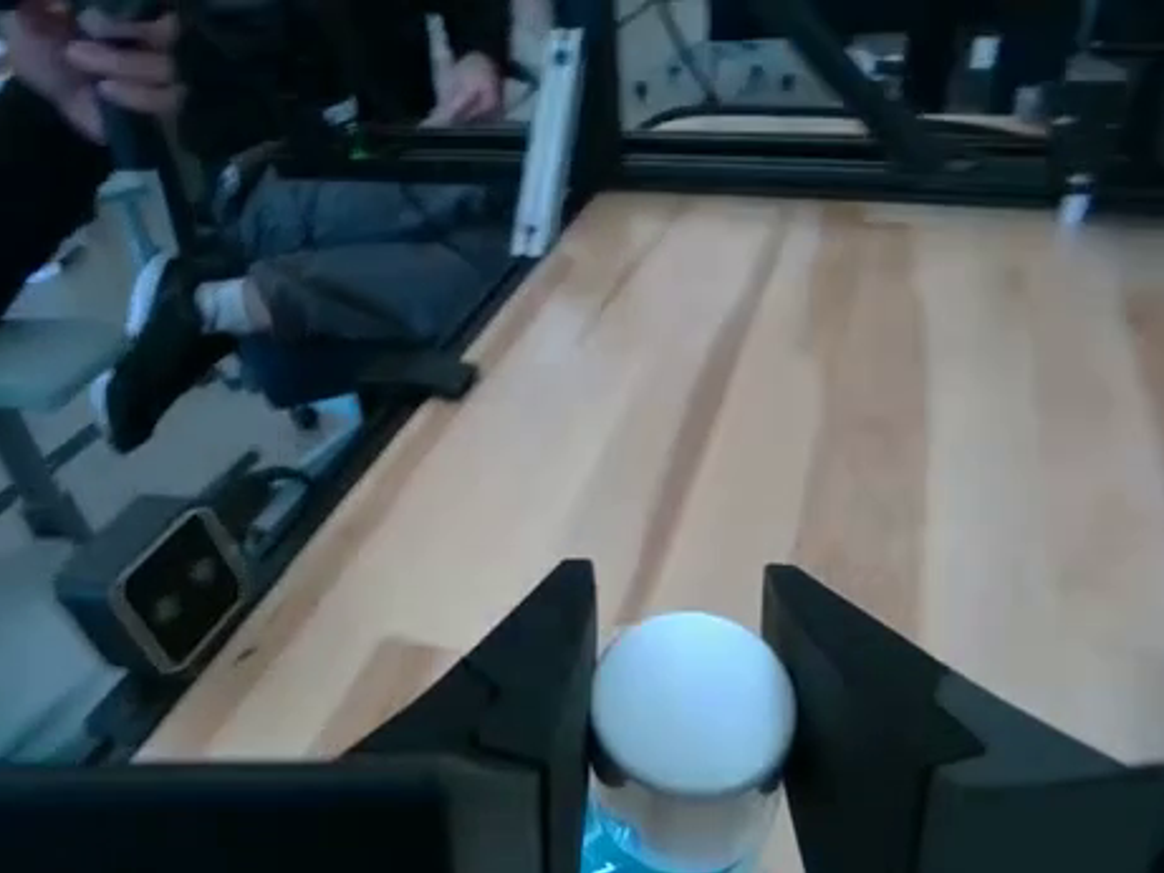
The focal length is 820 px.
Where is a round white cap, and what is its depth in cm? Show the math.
Location: (693, 707)
Edge pixels: (693, 614), (693, 796)
Size in the image = 796 − 614 = 182 px
True size ≈ 1.9 cm
Distance from the camera = focal length × true size ÷ size in the image = 820 × 1.9 ÷ 182 = 8.6 cm
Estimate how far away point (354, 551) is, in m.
0.32
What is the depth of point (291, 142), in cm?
63.1
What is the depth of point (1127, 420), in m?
0.34
